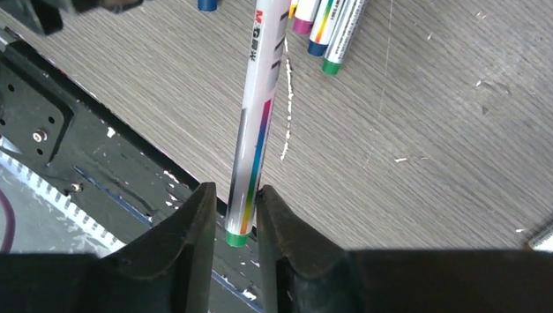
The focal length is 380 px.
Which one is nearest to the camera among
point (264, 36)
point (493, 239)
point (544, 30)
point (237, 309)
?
point (264, 36)

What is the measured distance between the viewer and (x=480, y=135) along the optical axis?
213 millimetres

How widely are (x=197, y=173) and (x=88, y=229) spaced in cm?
14.7

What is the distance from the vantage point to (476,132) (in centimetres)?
21.2

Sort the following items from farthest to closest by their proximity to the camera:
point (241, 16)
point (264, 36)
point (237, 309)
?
1. point (237, 309)
2. point (241, 16)
3. point (264, 36)

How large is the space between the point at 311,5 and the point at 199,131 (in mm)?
115

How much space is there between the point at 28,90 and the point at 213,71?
15.5 centimetres

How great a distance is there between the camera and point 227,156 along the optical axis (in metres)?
0.27

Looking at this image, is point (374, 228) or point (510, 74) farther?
point (374, 228)

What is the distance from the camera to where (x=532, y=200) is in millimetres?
223

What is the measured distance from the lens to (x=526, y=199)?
22.4 centimetres

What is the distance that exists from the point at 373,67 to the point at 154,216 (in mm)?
213

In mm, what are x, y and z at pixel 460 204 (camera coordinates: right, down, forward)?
(108, 28, 236)

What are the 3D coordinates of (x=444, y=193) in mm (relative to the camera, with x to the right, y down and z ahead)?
(98, 22, 235)

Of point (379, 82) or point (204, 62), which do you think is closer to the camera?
point (379, 82)

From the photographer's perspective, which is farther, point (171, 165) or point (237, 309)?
point (237, 309)

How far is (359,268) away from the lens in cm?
3.5

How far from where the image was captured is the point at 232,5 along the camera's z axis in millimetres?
211

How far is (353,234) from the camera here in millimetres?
269

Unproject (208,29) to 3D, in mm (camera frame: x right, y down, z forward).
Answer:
(-41, -76, 222)

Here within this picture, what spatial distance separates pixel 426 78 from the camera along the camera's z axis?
0.672ft

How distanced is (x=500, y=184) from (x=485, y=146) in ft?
0.09

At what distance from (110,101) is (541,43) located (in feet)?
0.84
